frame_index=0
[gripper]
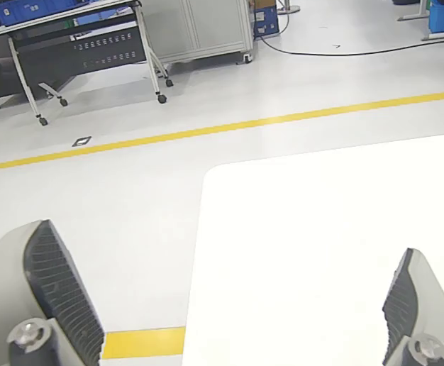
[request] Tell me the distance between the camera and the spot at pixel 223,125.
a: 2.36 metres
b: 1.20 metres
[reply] a
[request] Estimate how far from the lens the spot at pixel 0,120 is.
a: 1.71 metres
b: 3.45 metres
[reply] b
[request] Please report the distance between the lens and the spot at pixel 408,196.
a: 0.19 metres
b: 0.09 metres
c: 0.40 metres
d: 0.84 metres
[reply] c
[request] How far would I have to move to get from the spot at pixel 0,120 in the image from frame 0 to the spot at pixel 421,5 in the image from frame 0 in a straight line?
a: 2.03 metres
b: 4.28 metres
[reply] b
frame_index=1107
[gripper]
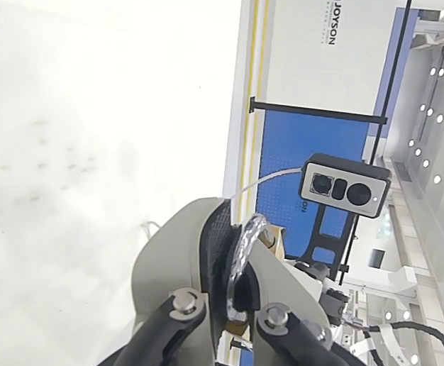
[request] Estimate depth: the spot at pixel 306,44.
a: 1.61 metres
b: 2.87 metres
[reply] b
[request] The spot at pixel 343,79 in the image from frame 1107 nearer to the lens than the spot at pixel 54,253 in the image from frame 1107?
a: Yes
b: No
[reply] b
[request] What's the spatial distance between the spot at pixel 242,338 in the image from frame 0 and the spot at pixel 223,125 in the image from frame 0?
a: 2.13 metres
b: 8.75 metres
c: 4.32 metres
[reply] a
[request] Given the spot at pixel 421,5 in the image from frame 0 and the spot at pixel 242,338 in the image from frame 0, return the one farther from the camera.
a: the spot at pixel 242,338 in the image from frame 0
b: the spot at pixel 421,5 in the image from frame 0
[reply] b
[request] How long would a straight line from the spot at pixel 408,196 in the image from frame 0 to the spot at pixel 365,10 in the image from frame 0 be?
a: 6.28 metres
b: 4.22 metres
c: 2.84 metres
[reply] b
